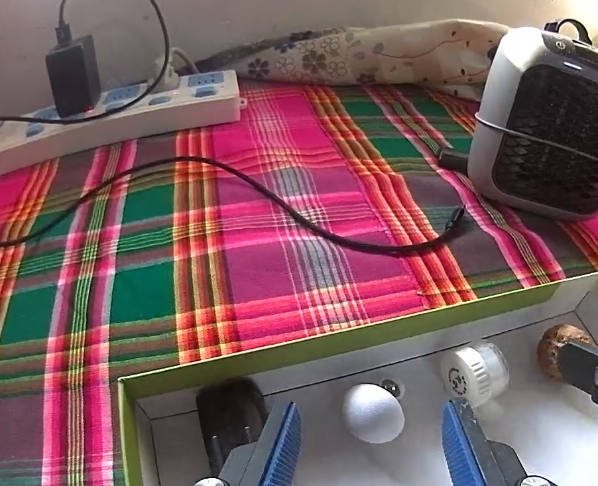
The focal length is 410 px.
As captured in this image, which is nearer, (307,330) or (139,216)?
(307,330)

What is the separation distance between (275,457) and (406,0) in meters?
0.486

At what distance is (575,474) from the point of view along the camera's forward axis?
129 millimetres

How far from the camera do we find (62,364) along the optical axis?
17.3 cm

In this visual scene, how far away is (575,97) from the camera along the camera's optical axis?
203 millimetres

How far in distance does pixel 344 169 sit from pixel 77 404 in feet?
0.753

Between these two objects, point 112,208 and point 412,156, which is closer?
point 112,208

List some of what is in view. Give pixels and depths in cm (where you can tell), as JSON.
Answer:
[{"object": "brown walnut", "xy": [553, 344]}, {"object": "white power strip", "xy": [111, 122], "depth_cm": 31.6}, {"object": "white egg-shaped ball", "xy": [371, 412], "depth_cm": 13.7}, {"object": "small white capped jar", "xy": [473, 374], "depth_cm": 14.4}, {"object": "grey fan heater", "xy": [559, 126], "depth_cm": 21.8}]

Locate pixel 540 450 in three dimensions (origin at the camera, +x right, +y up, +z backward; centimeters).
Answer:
(10.5, -9.0, -14.0)

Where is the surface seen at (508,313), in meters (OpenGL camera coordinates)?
(0.098, -0.032, -0.172)

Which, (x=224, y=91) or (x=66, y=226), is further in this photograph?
(x=224, y=91)

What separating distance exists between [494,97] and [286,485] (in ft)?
0.804

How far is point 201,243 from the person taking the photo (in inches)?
9.09

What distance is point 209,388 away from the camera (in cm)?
14.6

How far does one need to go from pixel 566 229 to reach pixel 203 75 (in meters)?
0.349

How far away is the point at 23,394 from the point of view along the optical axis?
16.0cm

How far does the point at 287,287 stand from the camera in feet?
0.685

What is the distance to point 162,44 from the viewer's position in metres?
0.400
